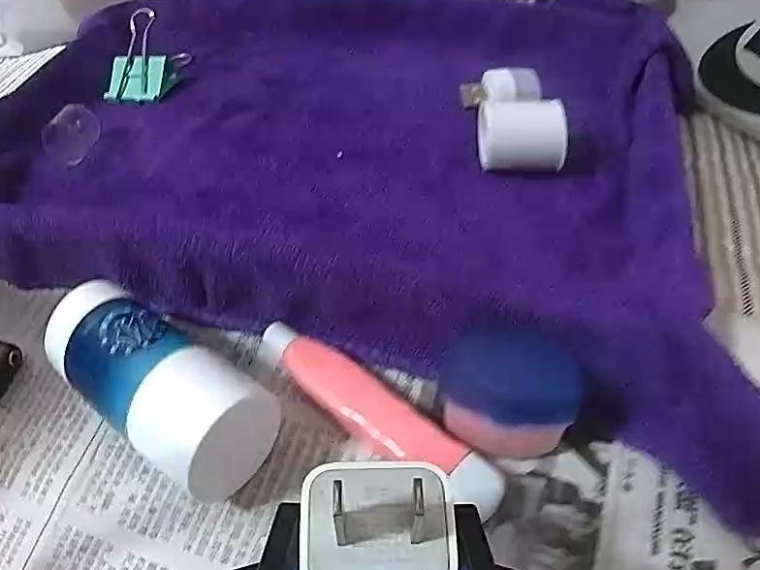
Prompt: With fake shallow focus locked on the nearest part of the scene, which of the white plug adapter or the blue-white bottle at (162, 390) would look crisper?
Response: The white plug adapter

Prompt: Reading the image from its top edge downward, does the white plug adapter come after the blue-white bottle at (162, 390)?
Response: Yes

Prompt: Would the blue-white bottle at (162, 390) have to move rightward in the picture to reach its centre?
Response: Yes

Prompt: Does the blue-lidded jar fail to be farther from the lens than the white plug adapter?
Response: No

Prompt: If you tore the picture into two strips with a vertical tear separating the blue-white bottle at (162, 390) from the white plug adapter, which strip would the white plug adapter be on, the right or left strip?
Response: Right

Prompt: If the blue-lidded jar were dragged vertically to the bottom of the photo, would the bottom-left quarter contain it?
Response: No

